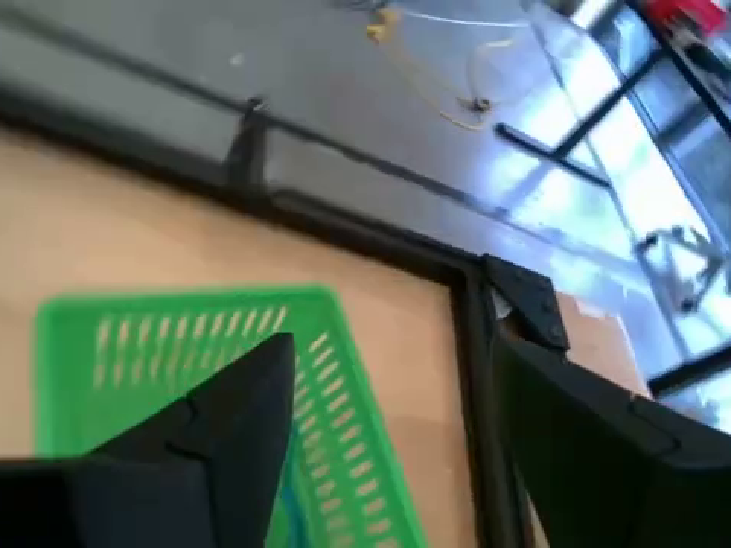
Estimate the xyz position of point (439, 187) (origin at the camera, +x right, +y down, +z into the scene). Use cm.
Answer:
(28.5, -33.4, 193.3)

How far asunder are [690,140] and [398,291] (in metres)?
3.50

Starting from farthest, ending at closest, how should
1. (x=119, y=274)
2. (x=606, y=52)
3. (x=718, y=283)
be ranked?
(x=606, y=52)
(x=718, y=283)
(x=119, y=274)

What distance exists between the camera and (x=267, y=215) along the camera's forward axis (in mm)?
293

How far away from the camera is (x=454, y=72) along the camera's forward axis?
2.59 metres

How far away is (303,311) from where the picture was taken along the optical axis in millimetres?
216

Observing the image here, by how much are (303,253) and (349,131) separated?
1637 mm

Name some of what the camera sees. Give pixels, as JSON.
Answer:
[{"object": "green basket", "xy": [195, 379]}]

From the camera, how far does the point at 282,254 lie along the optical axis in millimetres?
292

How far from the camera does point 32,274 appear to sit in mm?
217

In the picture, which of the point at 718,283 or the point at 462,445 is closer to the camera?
the point at 462,445

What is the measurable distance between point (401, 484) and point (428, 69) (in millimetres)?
2557

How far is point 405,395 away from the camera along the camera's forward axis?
0.28 meters

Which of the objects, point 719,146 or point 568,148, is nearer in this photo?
point 568,148

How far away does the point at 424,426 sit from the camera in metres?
0.27

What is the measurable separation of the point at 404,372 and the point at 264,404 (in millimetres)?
214

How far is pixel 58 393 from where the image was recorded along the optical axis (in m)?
0.15

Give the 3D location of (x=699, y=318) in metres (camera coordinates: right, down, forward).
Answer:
(1.566, 0.211, 2.352)
